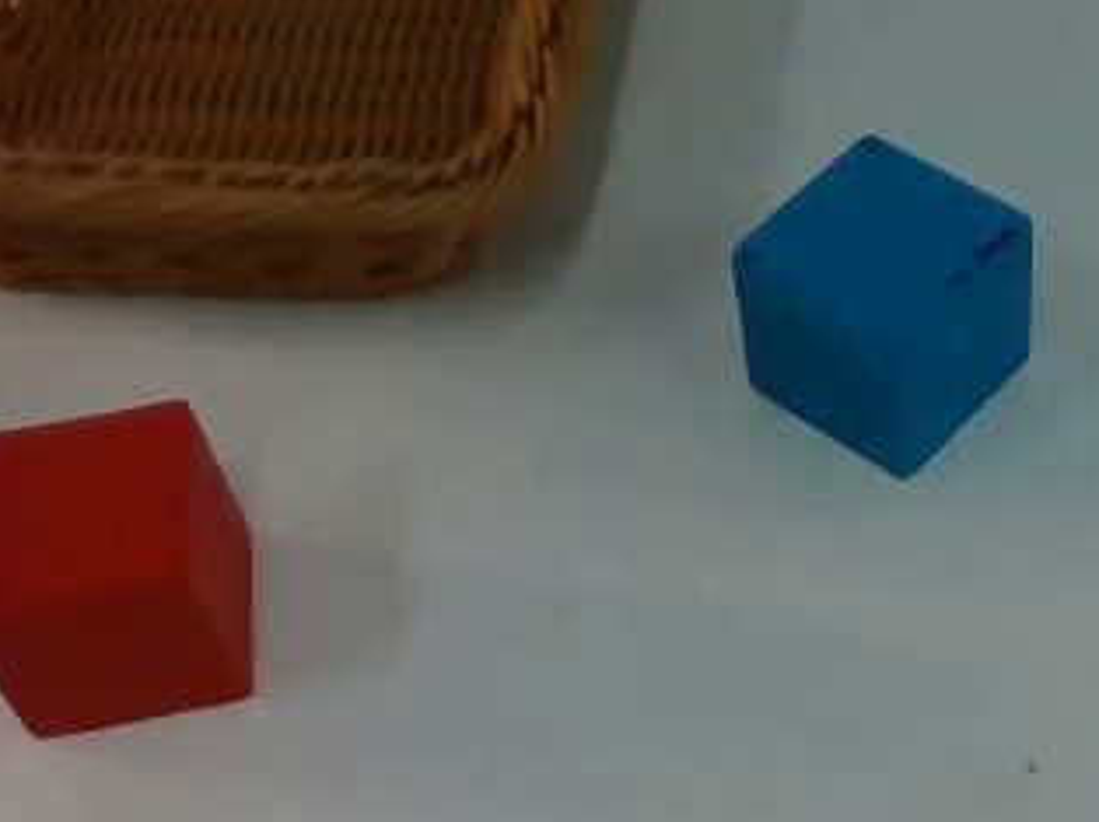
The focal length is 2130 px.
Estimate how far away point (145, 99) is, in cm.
58.3
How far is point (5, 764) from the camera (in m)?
0.463
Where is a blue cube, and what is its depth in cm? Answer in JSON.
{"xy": [887, 302], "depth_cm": 46.7}
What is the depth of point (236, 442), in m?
0.518
